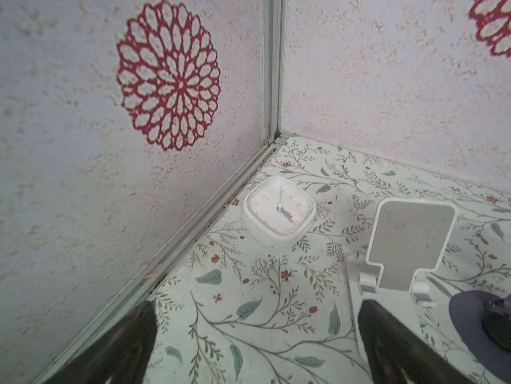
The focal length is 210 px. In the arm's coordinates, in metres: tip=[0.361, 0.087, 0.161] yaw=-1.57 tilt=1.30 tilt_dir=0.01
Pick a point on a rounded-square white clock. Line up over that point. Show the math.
Rounded-square white clock: at (279, 212)
Going straight down, the gripper lands at: (271, 377)
Offset right in the picture: about 0.017 m
Offset up in the picture: about 0.160 m
Picture right, in the arm's axes = (cos(yaw), sin(yaw)) = (cos(-1.57), sin(-1.57)) = (0.001, -1.000)
Picture up, in the arm's axes = (-sin(yaw), cos(yaw)) = (1.000, 0.001)
Move = offset right * picture right + offset up * picture up = 0.017 * (0.001, -1.000) + 0.160 * (1.000, 0.001) = (0.160, -0.017) m
Target = tip + move = (0.361, 0.087) + (0.160, -0.017) = (0.521, 0.070) m
Distance to move = sqrt(0.160^2 + (-0.017)^2) = 0.161 m
Already lined up (within 0.02 m)? 0.161 >= 0.02, so no
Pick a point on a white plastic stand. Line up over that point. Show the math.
White plastic stand: at (407, 245)
Going straight down, the gripper lands at: (271, 377)
Offset right in the picture: about 0.128 m
Offset up in the picture: about 0.074 m
Picture right, in the arm's axes = (cos(yaw), sin(yaw)) = (cos(-1.57), sin(-1.57)) = (0.001, -1.000)
Picture up, in the arm's axes = (-sin(yaw), cos(yaw)) = (1.000, 0.001)
Move = offset right * picture right + offset up * picture up = 0.128 * (0.001, -1.000) + 0.074 * (1.000, 0.001) = (0.074, -0.128) m
Target = tip + move = (0.361, 0.087) + (0.074, -0.128) = (0.435, -0.041) m
Distance to move = sqrt(0.074^2 + (-0.128)^2) = 0.148 m
Already lined up (within 0.02 m)? 0.148 >= 0.02, so no
